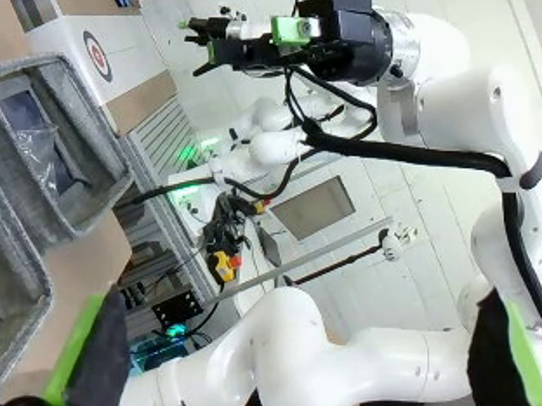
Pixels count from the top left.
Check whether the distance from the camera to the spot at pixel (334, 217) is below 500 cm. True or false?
true

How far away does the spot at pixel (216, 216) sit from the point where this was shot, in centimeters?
217.5 cm from the camera.

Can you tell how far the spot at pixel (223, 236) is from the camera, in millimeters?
It's roughly 2176 mm from the lens.

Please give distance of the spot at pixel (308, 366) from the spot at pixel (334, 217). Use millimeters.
About 2125 mm, straight-line.

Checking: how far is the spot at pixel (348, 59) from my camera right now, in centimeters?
About 60.6 cm from the camera.

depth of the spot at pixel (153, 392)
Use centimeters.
Its depth is about 88.9 cm.

